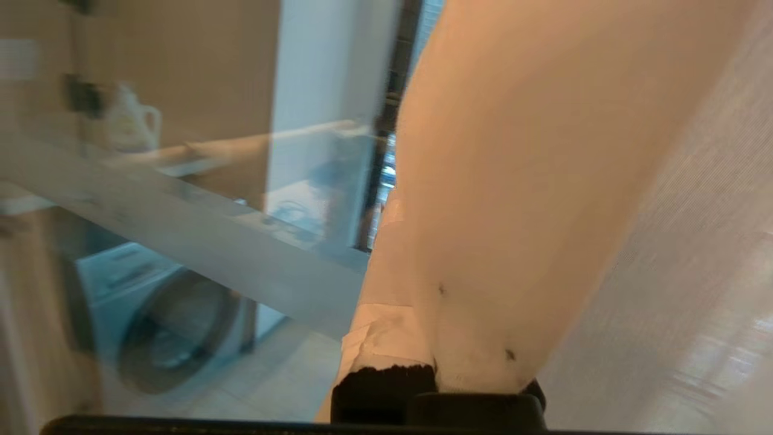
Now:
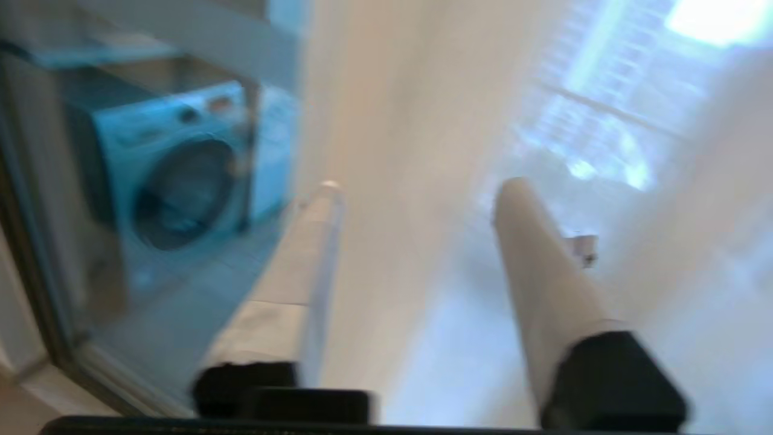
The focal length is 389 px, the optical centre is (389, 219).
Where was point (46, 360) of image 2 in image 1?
out of view
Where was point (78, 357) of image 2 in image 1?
out of view
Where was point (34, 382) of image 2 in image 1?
out of view
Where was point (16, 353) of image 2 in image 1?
out of view
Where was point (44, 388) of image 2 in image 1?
out of view
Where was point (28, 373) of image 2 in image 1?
out of view
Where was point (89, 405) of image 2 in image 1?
out of view
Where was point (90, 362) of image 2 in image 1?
out of view
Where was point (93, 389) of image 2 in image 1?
out of view
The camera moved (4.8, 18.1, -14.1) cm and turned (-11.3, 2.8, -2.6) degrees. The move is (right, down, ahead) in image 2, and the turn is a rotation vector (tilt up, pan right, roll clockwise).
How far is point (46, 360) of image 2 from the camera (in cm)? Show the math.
Same point in image 1: out of view, so can't triangulate
Estimated depth ≈ 120.6 cm
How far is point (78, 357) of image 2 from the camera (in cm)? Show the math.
Same point in image 1: out of view, so can't triangulate
Estimated depth ≈ 117.2 cm
